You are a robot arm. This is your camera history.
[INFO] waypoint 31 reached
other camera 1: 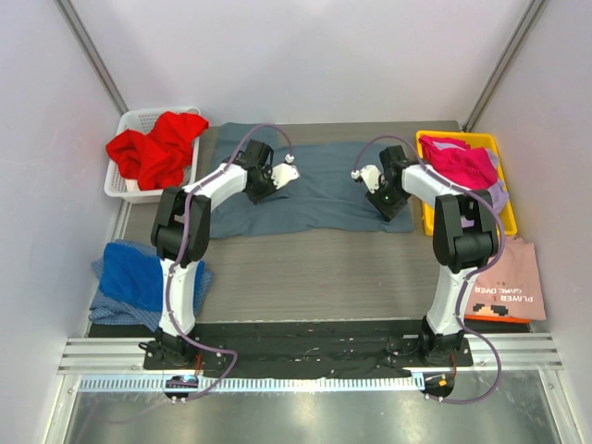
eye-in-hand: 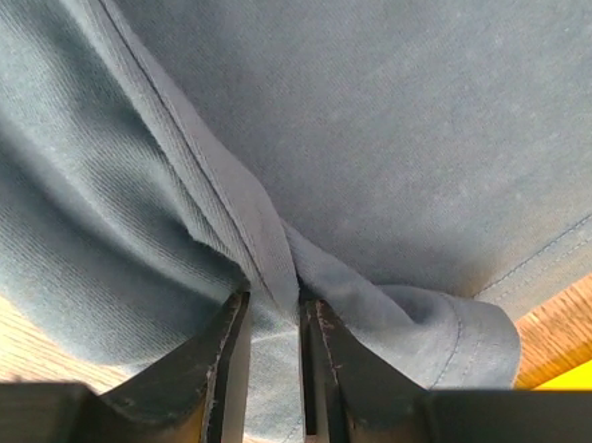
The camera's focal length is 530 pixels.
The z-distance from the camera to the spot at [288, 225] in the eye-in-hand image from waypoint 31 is 14.3cm.
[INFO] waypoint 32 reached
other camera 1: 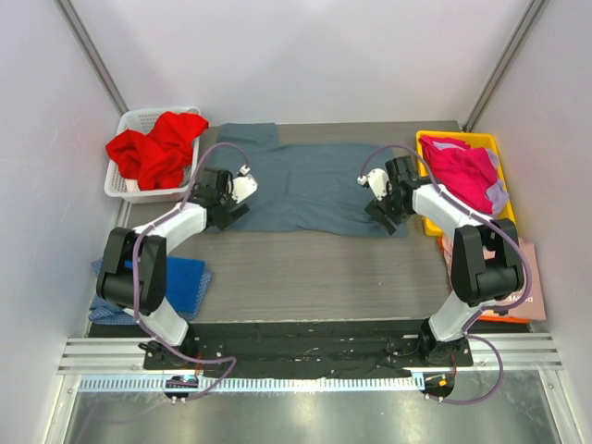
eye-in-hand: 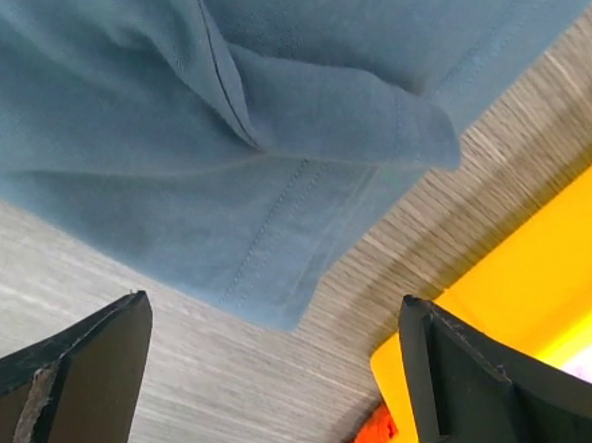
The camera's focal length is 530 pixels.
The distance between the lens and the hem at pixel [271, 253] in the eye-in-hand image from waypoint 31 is 14.2cm.
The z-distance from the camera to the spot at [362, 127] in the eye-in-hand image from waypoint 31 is 12.9cm.
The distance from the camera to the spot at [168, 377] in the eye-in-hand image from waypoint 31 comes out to 8.5cm.
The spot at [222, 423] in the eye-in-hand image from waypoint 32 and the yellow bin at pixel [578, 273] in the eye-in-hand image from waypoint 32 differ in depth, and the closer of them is the yellow bin at pixel [578, 273] in the eye-in-hand image from waypoint 32.
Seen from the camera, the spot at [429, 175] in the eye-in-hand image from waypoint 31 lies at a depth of 13.9cm.
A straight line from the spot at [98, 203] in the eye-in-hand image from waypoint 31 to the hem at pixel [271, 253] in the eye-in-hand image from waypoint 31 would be 4.6cm long.
